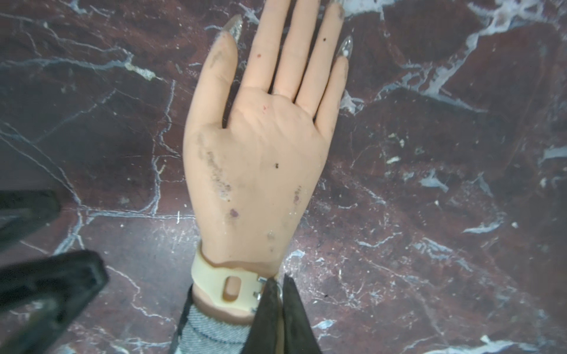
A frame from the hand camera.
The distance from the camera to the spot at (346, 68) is 14 centimetres.
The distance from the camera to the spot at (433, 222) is 17 centimetres.
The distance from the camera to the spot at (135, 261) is 15 centimetres.
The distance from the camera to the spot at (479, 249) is 17 centimetres.
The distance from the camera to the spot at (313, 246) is 16 centimetres.
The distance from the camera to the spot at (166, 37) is 14 centimetres.
